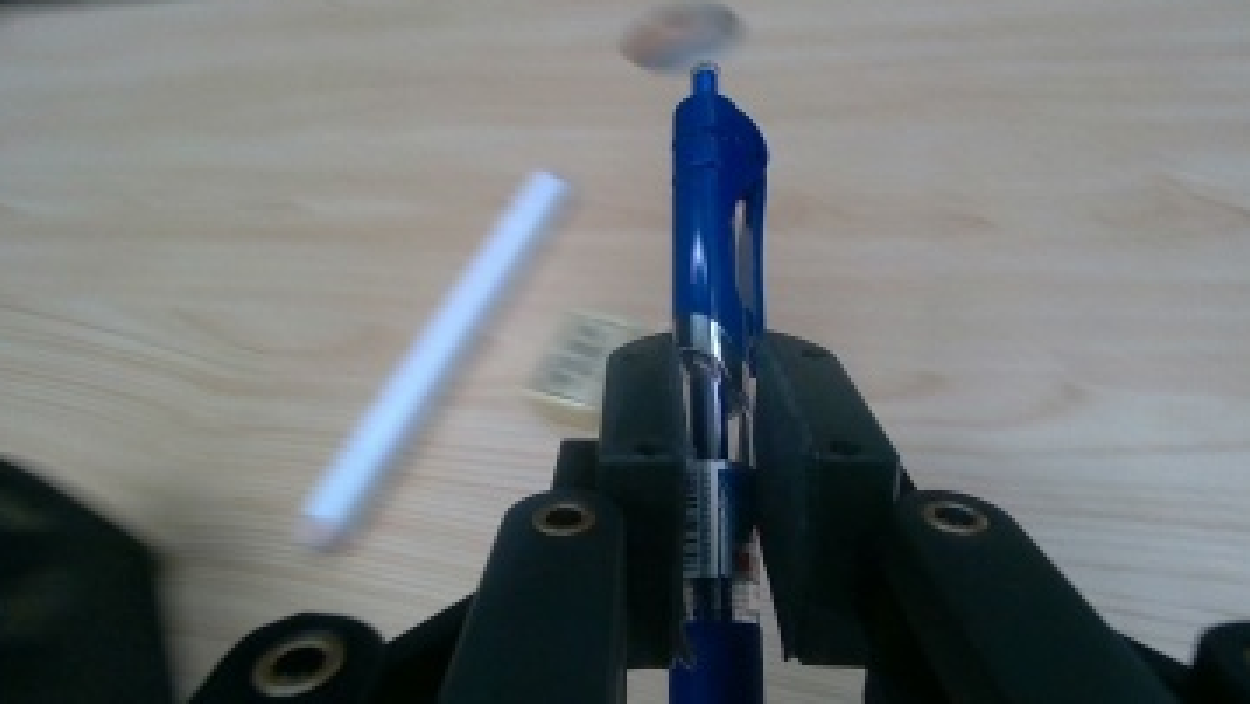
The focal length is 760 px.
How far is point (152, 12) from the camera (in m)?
0.48
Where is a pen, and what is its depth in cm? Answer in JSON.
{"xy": [719, 173], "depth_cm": 10.7}
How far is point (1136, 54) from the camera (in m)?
0.25
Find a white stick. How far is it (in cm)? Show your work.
Position in the image: (435, 355)
Edges: (314, 543), (557, 179)
Size in the image = √((557 − 314)² + (543 − 179)²) = 438 px
Real size ≈ 14.2 cm
Distance from the camera = focal length × real size ÷ size in the image = 760 × 14.2 ÷ 438 = 24.6 cm
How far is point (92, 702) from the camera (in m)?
0.16
